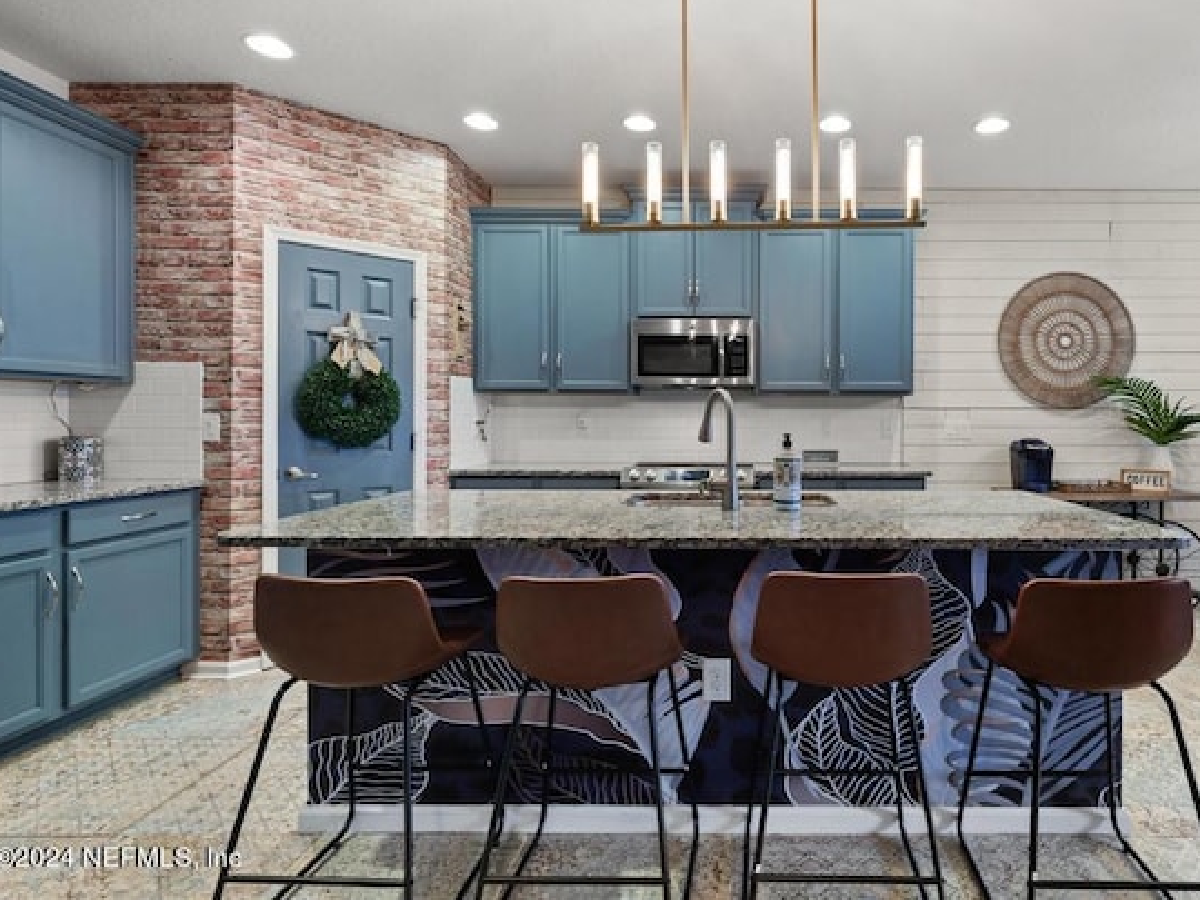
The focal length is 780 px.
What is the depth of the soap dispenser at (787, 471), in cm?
242.2
